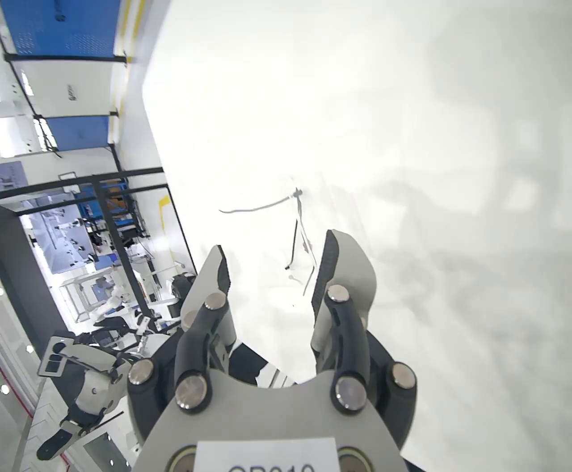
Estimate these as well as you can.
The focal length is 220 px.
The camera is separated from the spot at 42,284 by 68.8 centimetres.
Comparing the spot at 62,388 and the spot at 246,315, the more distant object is the spot at 62,388.
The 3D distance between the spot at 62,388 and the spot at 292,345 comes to 75.2 centimetres.
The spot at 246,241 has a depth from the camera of 32.8 centimetres.
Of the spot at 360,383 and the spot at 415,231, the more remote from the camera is the spot at 415,231.
